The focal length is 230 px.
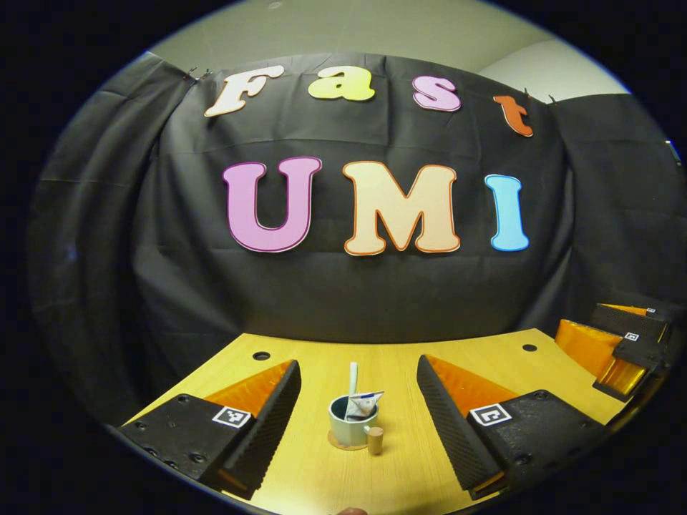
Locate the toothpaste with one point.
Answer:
(363, 405)

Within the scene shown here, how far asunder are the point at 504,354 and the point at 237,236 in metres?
0.88

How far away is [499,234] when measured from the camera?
23.91 inches

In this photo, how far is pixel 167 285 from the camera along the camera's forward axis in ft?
2.01

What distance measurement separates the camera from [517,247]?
0.60 metres

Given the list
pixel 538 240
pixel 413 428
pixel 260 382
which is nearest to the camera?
pixel 260 382

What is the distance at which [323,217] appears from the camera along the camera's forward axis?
629 mm

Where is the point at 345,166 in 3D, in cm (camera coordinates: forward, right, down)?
(61.3, 0.2, -29.9)

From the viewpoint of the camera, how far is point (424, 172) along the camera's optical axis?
0.61 metres

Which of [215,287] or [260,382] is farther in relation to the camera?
[215,287]

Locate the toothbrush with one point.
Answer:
(353, 377)

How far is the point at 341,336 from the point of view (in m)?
0.69

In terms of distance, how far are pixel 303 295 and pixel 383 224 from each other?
331mm

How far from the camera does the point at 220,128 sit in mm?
600

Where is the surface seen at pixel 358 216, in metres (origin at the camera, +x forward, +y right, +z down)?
(0.627, 0.042, -0.130)

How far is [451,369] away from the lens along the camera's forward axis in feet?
0.36

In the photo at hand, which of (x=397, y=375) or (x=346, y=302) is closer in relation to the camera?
(x=397, y=375)

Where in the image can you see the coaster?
[338,445]

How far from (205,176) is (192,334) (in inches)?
24.00

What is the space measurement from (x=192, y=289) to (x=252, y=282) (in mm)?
234
